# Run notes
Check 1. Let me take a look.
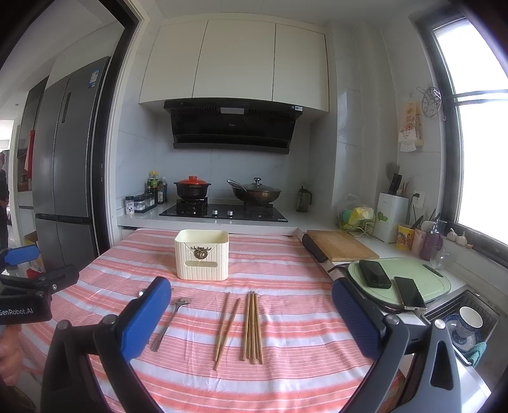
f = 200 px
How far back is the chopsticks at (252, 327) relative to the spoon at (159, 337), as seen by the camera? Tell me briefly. Around 2.7 in, I think.
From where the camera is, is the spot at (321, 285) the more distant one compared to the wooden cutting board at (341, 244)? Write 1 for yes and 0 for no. 0
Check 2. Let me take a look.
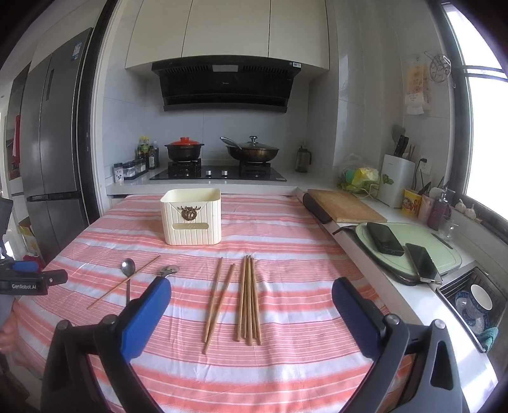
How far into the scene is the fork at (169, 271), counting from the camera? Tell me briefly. Depth: 16.0 in.
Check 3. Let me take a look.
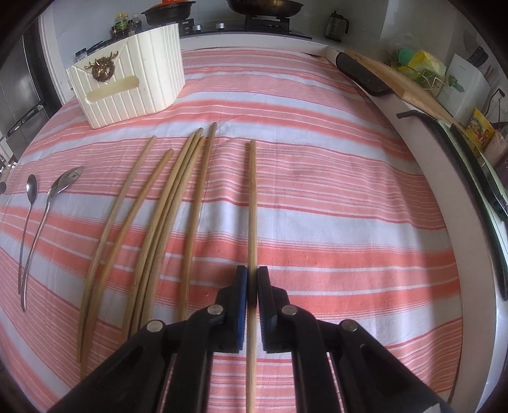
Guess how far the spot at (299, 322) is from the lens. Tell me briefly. 2.5 in or so.
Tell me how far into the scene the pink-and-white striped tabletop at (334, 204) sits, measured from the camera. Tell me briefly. Its depth is about 6.1 in.
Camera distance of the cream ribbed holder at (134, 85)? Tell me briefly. Looks like 6.9 in.
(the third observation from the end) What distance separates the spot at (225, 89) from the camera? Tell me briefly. Close to 39.5 in.
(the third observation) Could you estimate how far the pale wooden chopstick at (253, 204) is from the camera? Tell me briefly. I'd estimate 5.9 in.
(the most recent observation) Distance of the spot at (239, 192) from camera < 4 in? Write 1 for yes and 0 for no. 0
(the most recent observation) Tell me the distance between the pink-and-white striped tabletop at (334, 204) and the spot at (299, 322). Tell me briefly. They're about 4.6 in apart.
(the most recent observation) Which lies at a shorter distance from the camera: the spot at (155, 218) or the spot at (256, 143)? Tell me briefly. It looks like the spot at (155, 218) is nearer.
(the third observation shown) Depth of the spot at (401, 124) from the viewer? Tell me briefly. It's about 7.9 in away.
